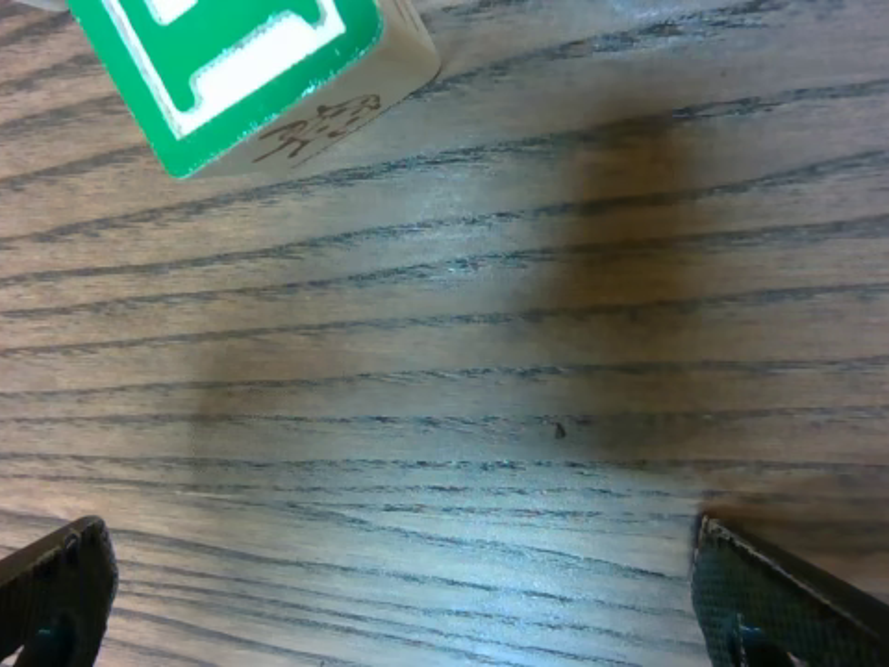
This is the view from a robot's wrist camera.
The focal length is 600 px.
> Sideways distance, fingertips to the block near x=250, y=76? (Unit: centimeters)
1.5cm to the left
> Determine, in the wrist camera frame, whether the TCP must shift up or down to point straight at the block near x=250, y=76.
up
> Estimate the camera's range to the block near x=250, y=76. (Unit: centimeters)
6.3cm
